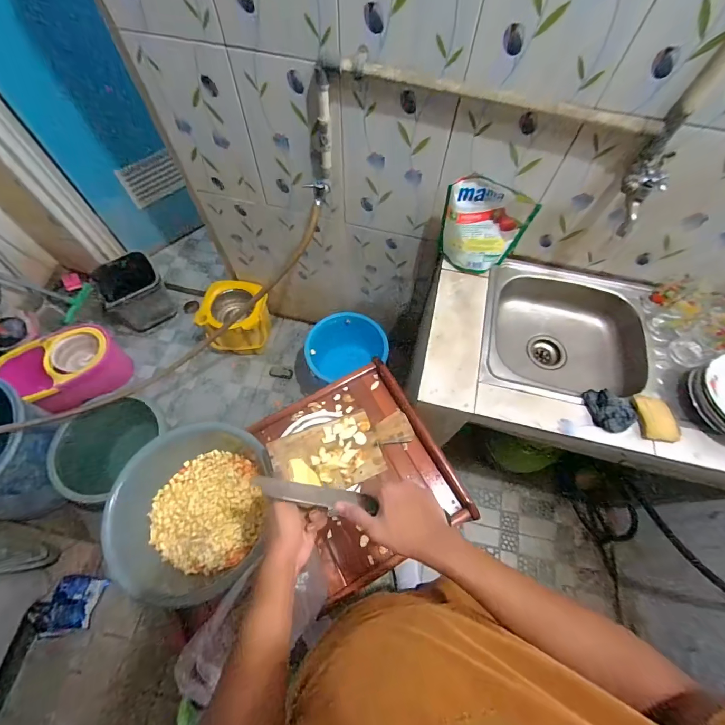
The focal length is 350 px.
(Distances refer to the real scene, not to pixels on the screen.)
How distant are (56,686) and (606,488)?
1.846 metres

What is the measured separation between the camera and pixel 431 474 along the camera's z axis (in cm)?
81.8

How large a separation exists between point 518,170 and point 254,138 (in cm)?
64.7

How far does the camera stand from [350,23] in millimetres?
633

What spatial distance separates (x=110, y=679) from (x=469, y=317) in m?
1.531

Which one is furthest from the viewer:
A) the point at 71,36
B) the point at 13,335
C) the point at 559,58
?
the point at 13,335

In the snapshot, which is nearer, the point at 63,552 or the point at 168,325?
the point at 63,552

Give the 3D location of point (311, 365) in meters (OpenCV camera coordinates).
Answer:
(-0.188, 0.010, 1.320)

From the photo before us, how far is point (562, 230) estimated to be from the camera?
34.93 inches

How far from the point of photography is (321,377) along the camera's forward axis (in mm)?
1293

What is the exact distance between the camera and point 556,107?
0.655 meters

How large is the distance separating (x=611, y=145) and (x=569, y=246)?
0.920 feet

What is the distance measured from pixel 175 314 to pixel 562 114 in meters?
1.674

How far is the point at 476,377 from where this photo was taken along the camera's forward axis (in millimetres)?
841

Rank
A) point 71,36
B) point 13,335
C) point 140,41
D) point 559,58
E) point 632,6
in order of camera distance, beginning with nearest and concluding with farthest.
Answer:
point 632,6
point 559,58
point 140,41
point 71,36
point 13,335

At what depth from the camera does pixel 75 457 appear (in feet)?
3.825

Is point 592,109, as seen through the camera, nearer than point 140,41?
Yes

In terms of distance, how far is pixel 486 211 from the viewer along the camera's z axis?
0.829 meters

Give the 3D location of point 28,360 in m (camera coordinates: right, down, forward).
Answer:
(-1.276, -0.008, 1.364)

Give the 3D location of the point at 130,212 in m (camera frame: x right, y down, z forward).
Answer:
(-1.063, -0.690, 1.630)

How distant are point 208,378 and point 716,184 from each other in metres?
1.674

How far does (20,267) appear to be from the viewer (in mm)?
1537

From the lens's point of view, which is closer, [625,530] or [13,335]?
[625,530]
